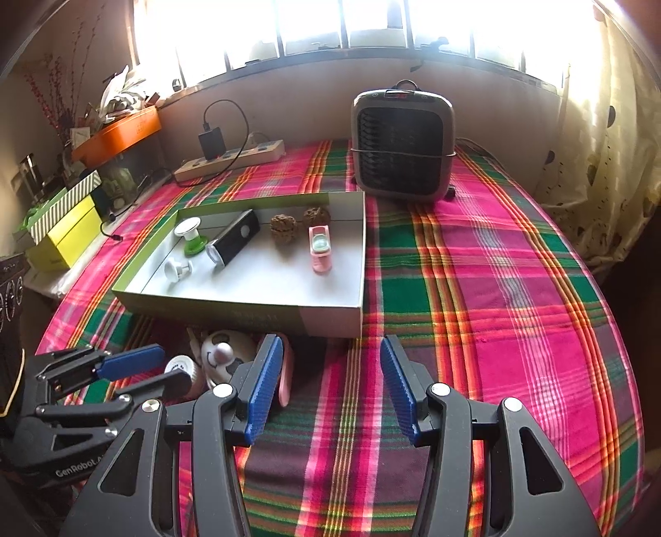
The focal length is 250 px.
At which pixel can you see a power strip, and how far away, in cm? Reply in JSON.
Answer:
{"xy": [231, 159], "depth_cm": 45.0}

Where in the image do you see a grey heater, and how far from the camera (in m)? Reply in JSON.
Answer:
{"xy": [403, 145], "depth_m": 0.237}

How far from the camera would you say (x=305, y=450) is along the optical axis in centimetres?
12.2

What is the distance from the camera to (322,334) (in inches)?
6.73

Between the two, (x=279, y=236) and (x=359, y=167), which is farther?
(x=359, y=167)

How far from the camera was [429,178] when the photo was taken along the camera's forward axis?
0.815 feet

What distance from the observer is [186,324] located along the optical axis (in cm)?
19.6

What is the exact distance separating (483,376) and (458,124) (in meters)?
0.538

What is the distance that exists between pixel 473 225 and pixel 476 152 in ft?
1.061

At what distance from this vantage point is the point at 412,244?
0.236 meters

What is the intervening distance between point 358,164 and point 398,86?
0.398 ft

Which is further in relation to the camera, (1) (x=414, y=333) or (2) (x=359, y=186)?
(2) (x=359, y=186)

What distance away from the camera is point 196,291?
22.1 cm

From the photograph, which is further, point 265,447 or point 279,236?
point 279,236

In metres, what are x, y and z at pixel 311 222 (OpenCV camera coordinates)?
(-0.017, -0.053, 0.243)

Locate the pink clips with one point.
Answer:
(285, 372)

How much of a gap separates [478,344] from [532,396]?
0.195ft

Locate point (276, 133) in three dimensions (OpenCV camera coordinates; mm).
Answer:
(-121, -336, 519)

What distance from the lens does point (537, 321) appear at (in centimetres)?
15.5

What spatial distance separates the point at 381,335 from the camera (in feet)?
0.564
